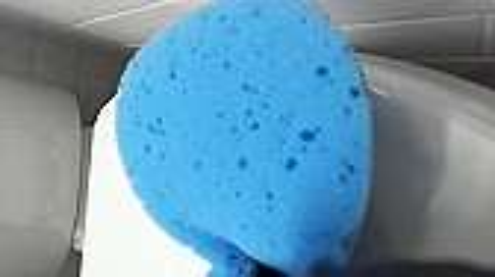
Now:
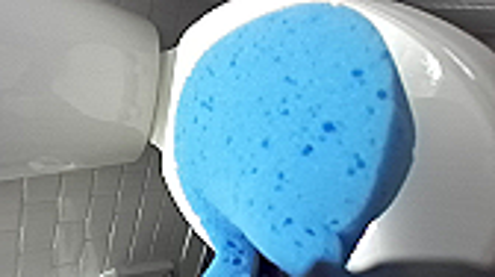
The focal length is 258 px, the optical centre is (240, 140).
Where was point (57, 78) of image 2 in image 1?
out of view
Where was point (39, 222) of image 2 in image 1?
out of view
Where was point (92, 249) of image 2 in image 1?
out of view
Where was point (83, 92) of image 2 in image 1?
out of view
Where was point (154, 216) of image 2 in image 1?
out of view
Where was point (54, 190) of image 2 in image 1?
out of view
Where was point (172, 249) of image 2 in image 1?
out of view
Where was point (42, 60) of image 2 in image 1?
out of view
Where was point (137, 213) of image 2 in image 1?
out of view
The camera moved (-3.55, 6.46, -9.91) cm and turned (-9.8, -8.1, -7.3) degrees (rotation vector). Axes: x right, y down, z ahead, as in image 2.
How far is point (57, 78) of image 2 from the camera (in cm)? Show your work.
Match in image 1: out of view, so can't triangulate
Estimated depth ~ 44.3 cm
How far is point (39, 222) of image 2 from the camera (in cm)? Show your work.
Match in image 1: out of view, so can't triangulate
Estimated depth ~ 71.1 cm
